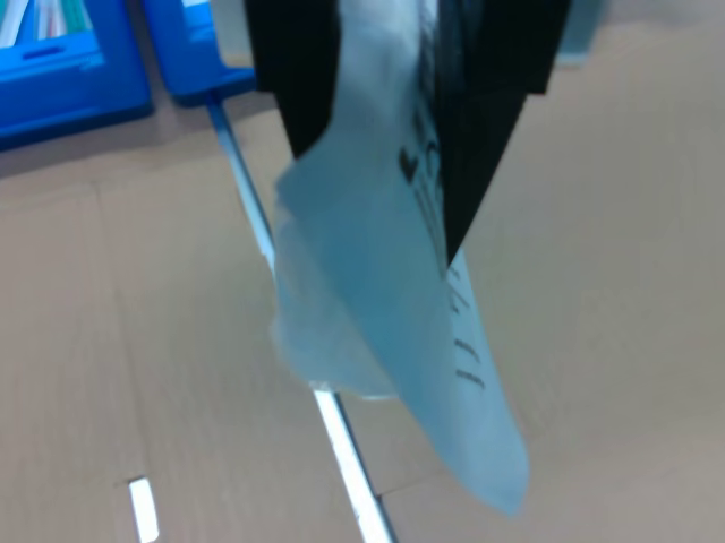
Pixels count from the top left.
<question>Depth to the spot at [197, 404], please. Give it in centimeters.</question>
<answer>Roughly 31.1 centimeters</answer>
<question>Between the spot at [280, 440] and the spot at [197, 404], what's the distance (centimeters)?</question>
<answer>Roughly 4.1 centimeters</answer>
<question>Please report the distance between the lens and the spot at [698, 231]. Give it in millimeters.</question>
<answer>Roughly 367 millimeters</answer>
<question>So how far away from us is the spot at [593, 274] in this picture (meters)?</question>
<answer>Roughly 0.351 meters</answer>
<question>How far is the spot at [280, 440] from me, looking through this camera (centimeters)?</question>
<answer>Roughly 30.2 centimeters</answer>
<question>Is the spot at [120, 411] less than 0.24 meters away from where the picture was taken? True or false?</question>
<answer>False</answer>
